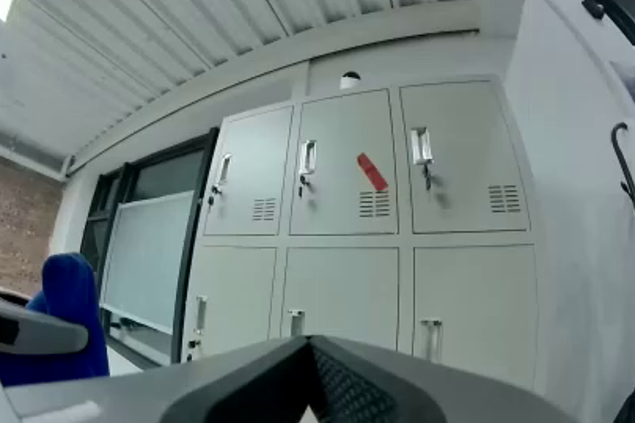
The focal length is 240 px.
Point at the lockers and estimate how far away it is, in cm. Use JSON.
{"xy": [354, 217], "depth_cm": 52.1}
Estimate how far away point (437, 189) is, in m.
0.471
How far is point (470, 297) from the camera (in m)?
0.394
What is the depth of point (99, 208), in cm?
271.4
